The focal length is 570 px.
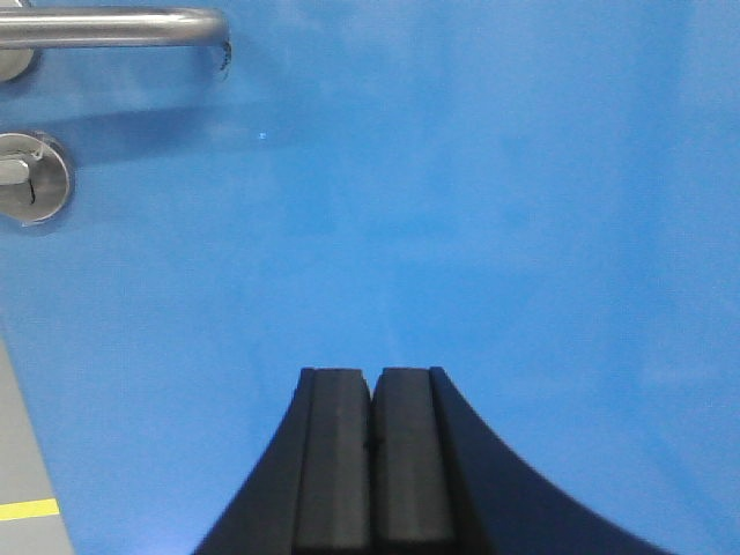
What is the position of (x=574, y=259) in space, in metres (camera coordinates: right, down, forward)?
(0.148, 0.001, 0.414)

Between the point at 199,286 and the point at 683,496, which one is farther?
the point at 683,496

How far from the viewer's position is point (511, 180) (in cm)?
39.0

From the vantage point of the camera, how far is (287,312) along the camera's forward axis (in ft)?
1.347

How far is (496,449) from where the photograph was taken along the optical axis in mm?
88

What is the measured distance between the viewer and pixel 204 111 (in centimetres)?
35.8

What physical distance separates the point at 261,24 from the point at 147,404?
28.2 cm

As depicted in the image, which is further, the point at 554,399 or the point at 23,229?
the point at 554,399

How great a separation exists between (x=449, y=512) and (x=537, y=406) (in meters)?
0.400

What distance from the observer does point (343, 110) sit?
366 mm

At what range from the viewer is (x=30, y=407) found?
0.421 metres

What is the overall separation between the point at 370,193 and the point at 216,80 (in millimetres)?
120

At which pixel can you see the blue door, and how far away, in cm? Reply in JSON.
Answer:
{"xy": [464, 208], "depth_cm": 39.4}

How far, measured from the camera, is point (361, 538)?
7.4cm

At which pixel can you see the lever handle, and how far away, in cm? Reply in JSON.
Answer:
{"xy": [110, 26], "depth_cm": 27.5}

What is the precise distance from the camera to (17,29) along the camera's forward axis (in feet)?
0.871

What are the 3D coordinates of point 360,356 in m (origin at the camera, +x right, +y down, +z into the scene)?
(-0.007, 0.074, 0.427)

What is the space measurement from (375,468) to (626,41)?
0.367 metres

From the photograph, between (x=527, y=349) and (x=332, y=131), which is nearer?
(x=332, y=131)

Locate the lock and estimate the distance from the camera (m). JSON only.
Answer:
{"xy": [30, 176], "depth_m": 0.348}
